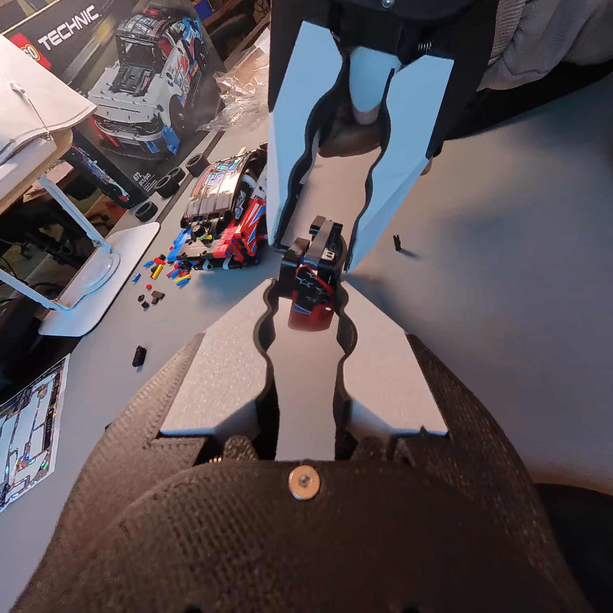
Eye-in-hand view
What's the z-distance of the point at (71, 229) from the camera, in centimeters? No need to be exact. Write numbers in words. One hundred seventy-four centimetres
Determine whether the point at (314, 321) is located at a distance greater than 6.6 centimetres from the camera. Yes
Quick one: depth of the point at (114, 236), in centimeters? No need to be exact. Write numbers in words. Fifty-one centimetres
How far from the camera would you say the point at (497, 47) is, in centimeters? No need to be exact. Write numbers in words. Eighteen centimetres
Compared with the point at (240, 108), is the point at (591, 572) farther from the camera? No
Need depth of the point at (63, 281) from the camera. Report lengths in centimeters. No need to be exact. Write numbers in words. Two hundred thirty-two centimetres
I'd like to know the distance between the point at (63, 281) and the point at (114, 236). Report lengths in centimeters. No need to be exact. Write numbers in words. Two hundred fifty-seven centimetres
